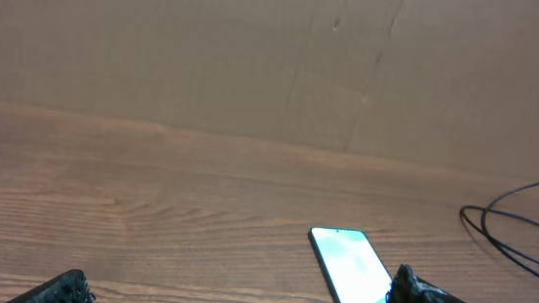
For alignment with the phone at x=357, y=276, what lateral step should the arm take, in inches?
Best guess: 4.8 inches to the right.
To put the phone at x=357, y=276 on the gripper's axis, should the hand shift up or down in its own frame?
You'd move down.
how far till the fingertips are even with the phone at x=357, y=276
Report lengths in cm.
The phone at x=357, y=276: 18.6 centimeters.
